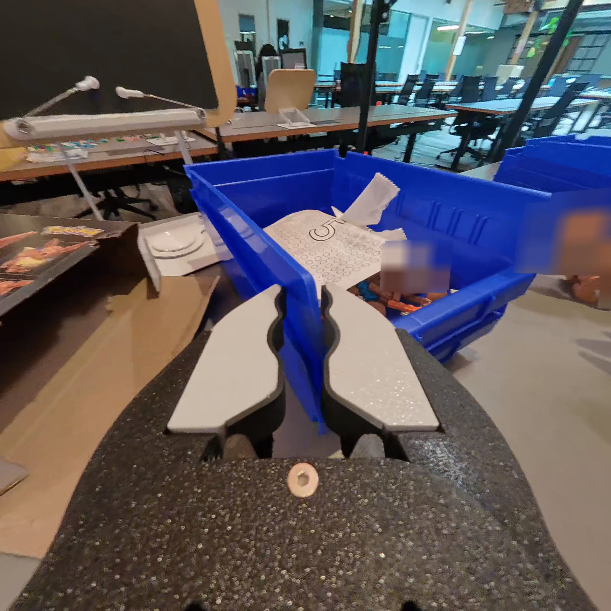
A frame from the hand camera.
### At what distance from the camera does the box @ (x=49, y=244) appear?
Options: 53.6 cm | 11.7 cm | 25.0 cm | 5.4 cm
25.0 cm

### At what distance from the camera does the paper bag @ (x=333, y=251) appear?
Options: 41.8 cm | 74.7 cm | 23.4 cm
23.4 cm

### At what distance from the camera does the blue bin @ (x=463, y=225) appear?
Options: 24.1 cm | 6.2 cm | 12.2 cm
24.1 cm

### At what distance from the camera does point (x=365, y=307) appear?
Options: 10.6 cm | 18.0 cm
10.6 cm

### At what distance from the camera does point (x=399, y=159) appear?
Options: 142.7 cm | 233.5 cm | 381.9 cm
381.9 cm

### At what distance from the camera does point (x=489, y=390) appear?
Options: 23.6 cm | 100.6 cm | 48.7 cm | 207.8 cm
23.6 cm

